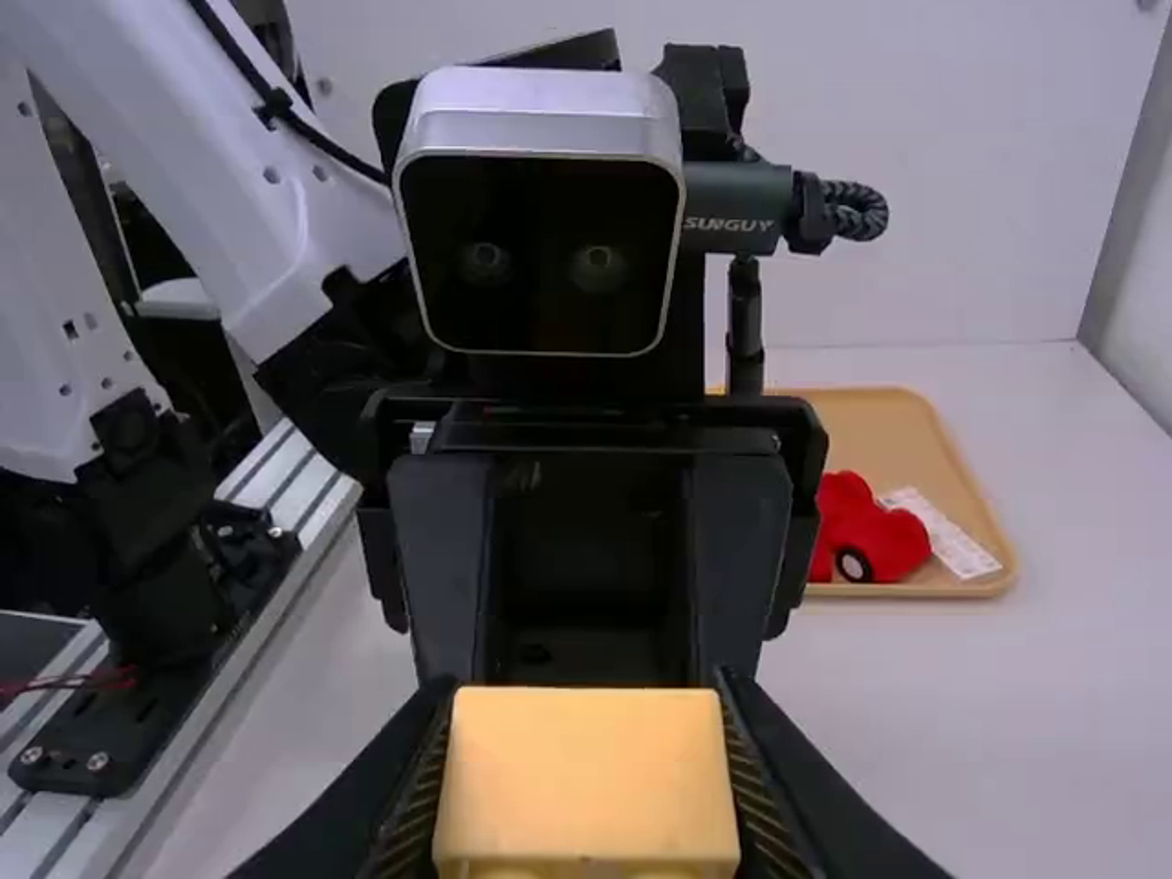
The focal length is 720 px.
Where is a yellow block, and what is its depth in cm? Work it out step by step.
Pixel: (568, 782)
Endpoints: (444, 782), (727, 782)
Size in the image = 727 - 444 = 283 px
Actual size ≈ 3.0 cm
Distance = focal length * actual size / size in the image = 720 * 3.0 / 283 = 7.6 cm
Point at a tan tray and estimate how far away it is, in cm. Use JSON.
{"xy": [889, 438], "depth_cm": 62.2}
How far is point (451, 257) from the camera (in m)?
0.11
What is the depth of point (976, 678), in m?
0.42
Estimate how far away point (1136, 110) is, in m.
0.63
